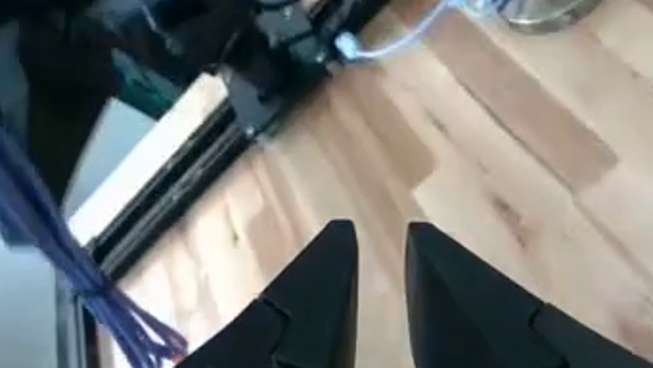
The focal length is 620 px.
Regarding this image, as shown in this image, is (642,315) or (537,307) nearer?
(537,307)

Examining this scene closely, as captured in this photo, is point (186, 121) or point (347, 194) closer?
point (347, 194)

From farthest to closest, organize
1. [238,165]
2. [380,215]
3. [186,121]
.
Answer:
[186,121]
[238,165]
[380,215]

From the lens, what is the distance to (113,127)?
10.163 feet

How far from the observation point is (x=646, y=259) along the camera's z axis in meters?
0.377

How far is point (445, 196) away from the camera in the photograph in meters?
0.494

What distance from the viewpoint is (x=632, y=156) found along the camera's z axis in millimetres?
406

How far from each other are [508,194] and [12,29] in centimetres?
34.3

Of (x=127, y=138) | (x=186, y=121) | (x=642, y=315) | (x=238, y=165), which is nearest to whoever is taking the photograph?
(x=642, y=315)

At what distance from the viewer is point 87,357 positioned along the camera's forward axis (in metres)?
0.716

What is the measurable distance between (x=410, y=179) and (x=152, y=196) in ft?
1.203

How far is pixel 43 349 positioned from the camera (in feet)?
8.704

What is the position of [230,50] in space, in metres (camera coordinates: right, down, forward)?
(-0.097, -0.135, 0.625)

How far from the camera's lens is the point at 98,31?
0.845ft

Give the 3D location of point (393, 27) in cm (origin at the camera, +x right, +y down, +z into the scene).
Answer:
(6.7, -15.7, 61.5)

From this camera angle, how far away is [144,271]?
737 millimetres

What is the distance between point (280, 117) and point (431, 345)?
22.87 inches

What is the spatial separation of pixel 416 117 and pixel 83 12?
34.8cm

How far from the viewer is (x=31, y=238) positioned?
0.238 m

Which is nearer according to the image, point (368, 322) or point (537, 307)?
point (537, 307)

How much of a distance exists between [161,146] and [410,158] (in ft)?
1.282

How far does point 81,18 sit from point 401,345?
0.326 meters

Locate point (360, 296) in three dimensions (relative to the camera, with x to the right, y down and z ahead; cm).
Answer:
(2.8, 9.1, 51.0)
